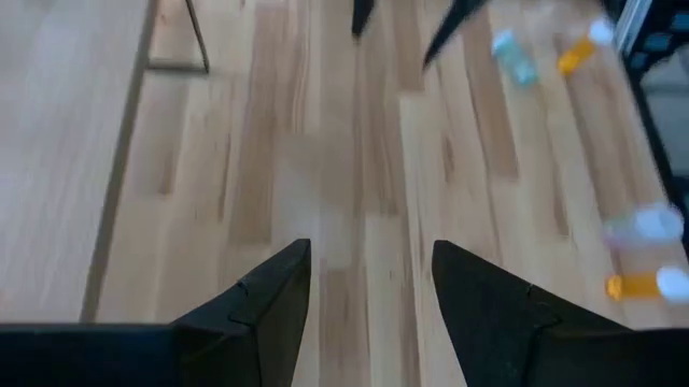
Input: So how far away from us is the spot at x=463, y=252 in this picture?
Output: Approx. 9.5 cm
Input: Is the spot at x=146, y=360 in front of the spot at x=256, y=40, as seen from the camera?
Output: Yes
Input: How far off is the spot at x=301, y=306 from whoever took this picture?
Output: Approx. 8.8 cm
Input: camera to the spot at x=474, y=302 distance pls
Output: Approx. 8.0 cm
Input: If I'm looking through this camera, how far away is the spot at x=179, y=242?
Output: Approx. 30.6 cm
